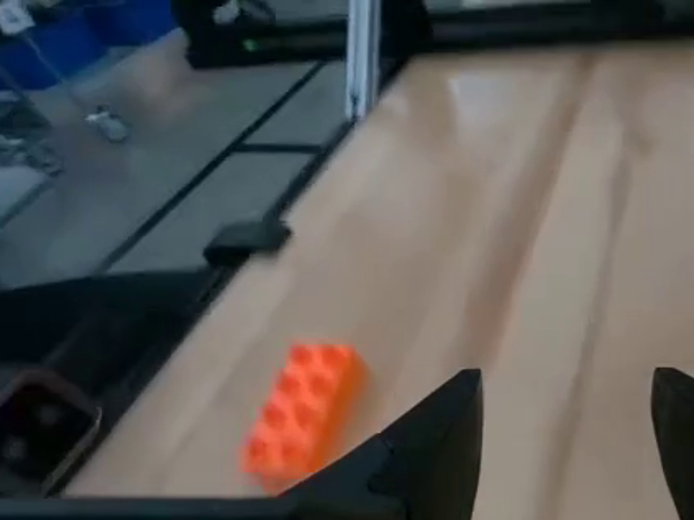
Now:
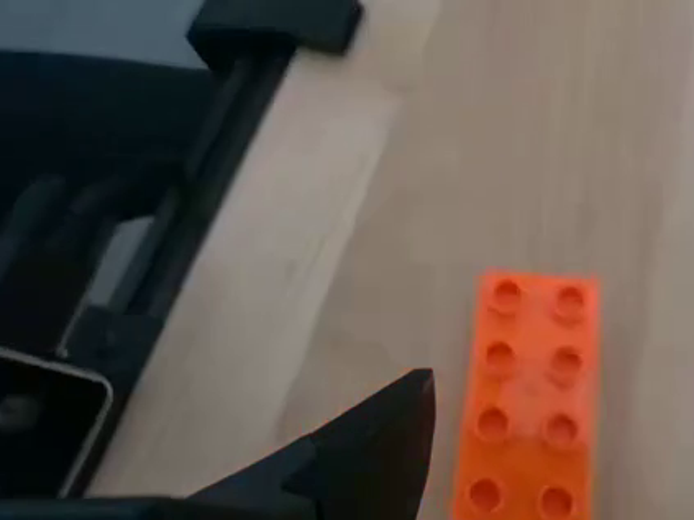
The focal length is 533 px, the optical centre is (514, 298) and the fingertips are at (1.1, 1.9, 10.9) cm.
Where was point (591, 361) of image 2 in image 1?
[332, 382]
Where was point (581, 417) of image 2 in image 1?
[320, 411]
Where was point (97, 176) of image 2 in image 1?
[126, 316]
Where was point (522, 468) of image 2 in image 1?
[281, 436]
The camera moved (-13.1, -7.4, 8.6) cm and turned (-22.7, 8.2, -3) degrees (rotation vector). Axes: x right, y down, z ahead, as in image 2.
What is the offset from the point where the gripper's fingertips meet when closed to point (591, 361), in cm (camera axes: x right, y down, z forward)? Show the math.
Same point in image 1: (332, 382)
Lens distortion: small
Corrected for the turn = (332, 382) rotated by (22.7, -8.2, 3) degrees = (237, 153)
Disparity in x = 237 − 591 = -354 px
Pixels from centre = 237 − 514 = -277 px
Depth = (focal length × move right − pixels from centre × move ahead) / disparity = (533 × (-13.1) − (-277) × 8.6) / (-354) = (-6982.3 − (-2382.2)) / (-354) = -4600.1 / (-354) = 13.0 cm
Right of the camera = (x − centre x) × depth / focal length = (591 − 514) × 13.0 / 533 = 1.9 cm
Down from the camera = (y − centre y) × depth / focal length = (361 − 298) × 13.0 / 533 = 1.5 cm
From the fingertips = (right, down, depth) − fingertips = (1.9, 1.5, 13.0) − (1.1, 1.9, 10.9) = (0.8, -0.4, 2.1) cm
Between the fingers? no
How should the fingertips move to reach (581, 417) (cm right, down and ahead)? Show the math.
Same point in image 1: (320, 411)
Lens distortion: small
Corrected for the turn = (320, 411) rotated by (22.7, -8.2, 3) degrees = (227, 184)
Disparity in x = 227 − 581 = -354 px
Pixels from centre = 227 − 514 = -287 px
Depth = (focal length × move right − pixels from centre × move ahead) / disparity = (533 × (-13.1) − (-287) × 8.6) / (-354) = (-6982.3 − (-2468.2)) / (-354) = -4514.1 / (-354) = 12.8 cm
Right of the camera = (x − centre x) × depth / focal length = (581 − 514) × 12.8 / 533 = 1.6 cm
Down from the camera = (y − centre y) × depth / focal length = (417 − 298) × 12.8 / 533 = 2.9 cm
From the fingertips = (right, down, depth) − fingertips = (1.6, 2.9, 12.8) − (1.1, 1.9, 10.9) = (0.5, 1.0, 1.9) cm
Between the fingers? maybe
